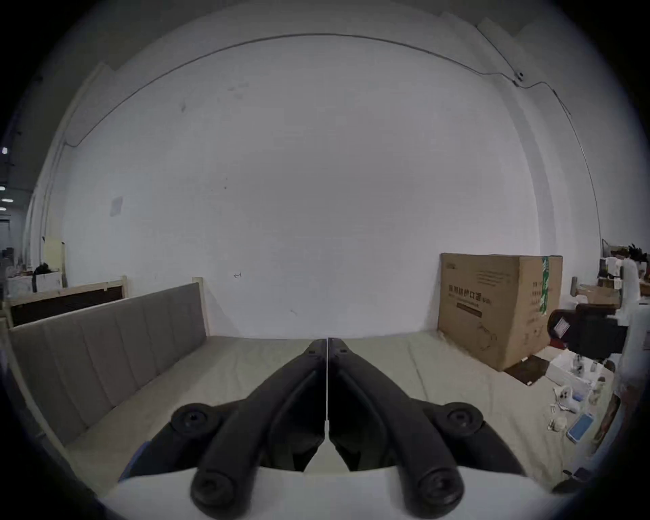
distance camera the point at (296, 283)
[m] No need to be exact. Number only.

1.08

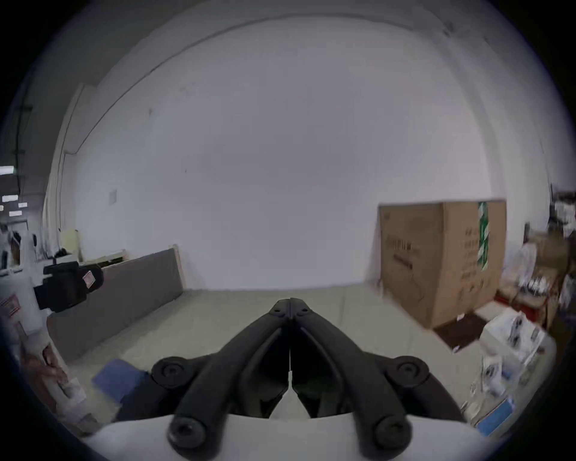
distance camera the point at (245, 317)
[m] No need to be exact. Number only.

0.78

